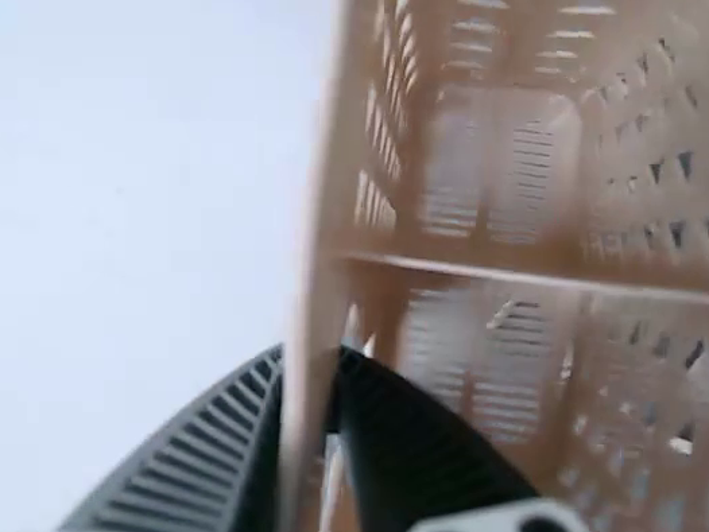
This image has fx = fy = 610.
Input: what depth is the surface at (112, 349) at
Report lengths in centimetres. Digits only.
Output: 41.8
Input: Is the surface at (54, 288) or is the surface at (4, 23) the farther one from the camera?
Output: surface at (54, 288)
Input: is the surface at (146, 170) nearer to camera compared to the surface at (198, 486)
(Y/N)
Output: N
